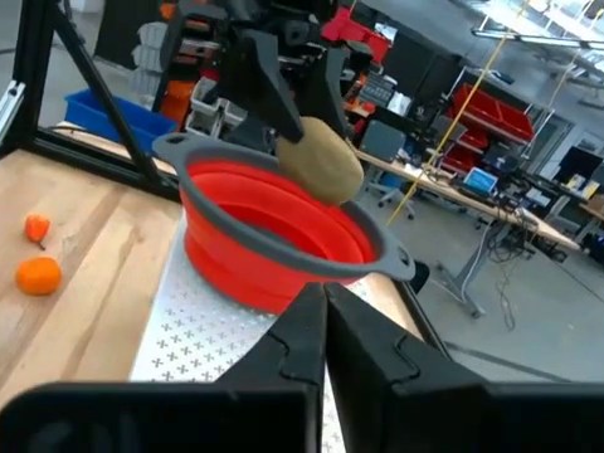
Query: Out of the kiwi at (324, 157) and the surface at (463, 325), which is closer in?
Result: kiwi at (324, 157)
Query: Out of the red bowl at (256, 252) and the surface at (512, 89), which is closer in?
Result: red bowl at (256, 252)
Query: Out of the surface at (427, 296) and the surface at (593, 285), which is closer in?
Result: surface at (427, 296)
